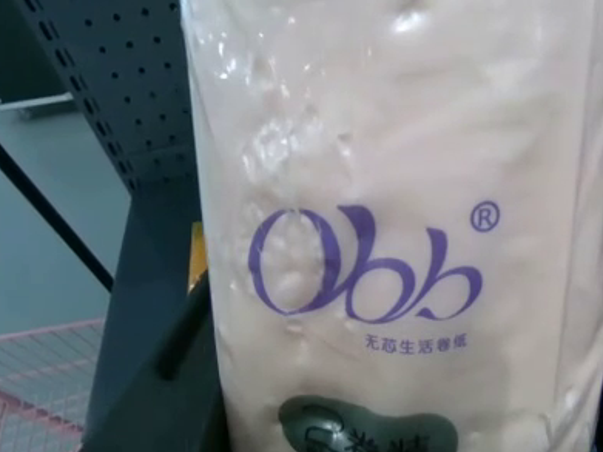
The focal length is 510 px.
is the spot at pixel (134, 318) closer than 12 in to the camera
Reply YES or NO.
NO
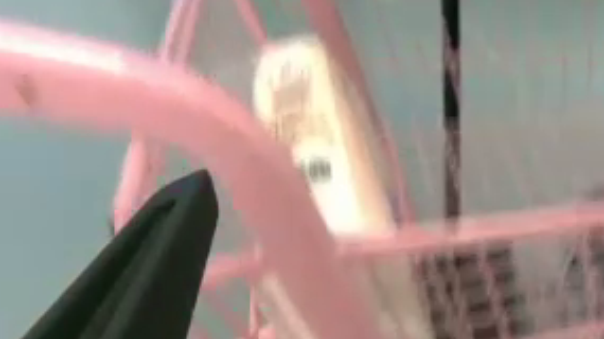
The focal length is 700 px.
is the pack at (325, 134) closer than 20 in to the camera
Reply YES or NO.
YES
